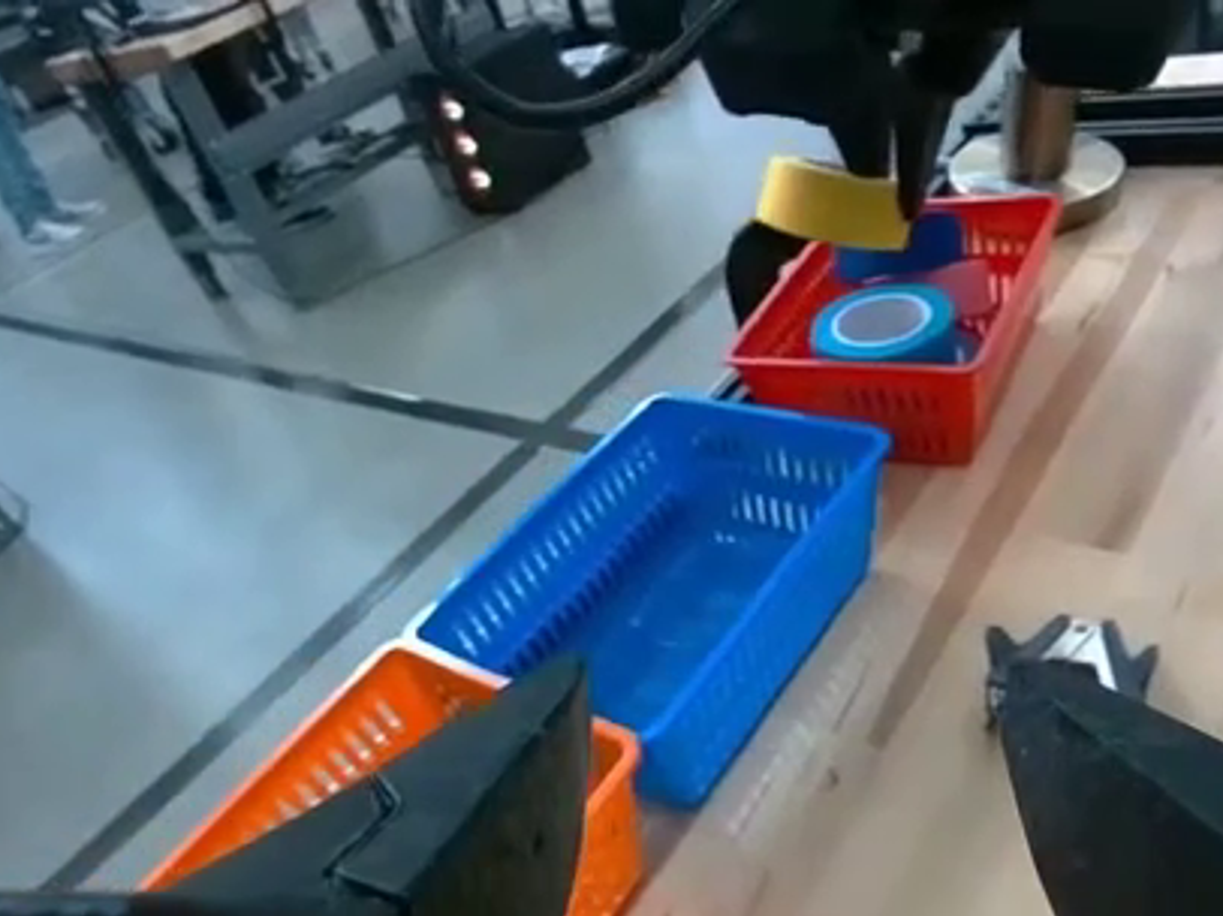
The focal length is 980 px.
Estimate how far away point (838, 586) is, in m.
0.36
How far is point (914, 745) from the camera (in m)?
0.32
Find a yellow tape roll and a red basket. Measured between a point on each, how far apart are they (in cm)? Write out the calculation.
Yellow tape roll: pixel (823, 206), depth: about 36.6 cm
Red basket: pixel (926, 402), depth: about 39.1 cm
Offset across the image: about 8.2 cm
Depth offset = 39.1 - 36.6 = 2.5 cm
Straight-line distance = sqrt(offset across the image^2 + depth offset^2) = sqrt(8.2^2 + 2.5^2) = 8.6 cm
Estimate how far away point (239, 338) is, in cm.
319.8
